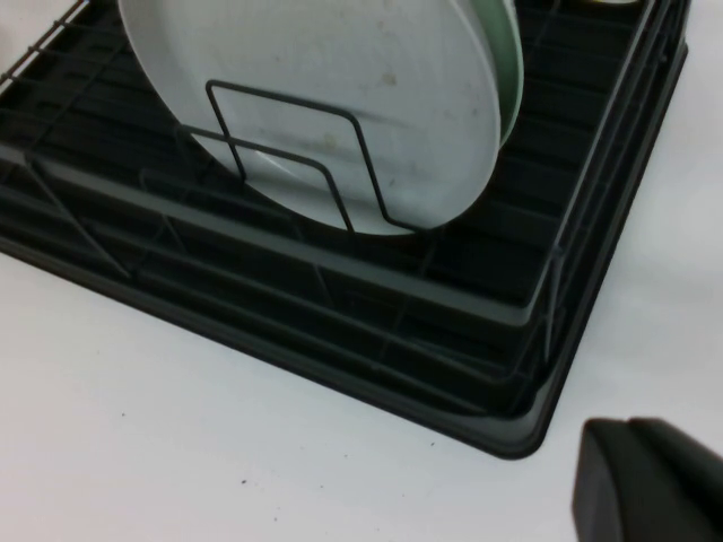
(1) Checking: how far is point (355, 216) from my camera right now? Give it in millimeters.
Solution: 372 millimeters.
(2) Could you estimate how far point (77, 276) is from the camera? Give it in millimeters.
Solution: 397 millimeters.
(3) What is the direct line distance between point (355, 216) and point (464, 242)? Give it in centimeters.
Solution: 6.1 centimeters.
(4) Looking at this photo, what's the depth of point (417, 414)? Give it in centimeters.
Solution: 32.5 centimeters.
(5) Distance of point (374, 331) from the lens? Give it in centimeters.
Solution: 31.3 centimeters.
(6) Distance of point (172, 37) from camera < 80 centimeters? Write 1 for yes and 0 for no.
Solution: 1
